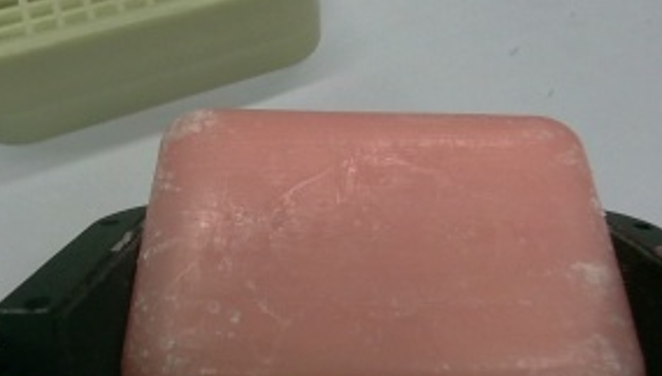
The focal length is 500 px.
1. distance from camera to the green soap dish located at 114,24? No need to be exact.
14 cm.
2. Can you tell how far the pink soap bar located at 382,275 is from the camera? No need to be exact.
7 cm.
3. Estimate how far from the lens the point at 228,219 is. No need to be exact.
8 cm.
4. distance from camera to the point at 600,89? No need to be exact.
18 cm.
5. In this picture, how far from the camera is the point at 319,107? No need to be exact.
17 cm.
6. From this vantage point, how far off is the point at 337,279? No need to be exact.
7 cm.
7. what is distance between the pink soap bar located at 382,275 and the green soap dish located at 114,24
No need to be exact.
11 cm.
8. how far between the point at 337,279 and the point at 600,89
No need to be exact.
16 cm.
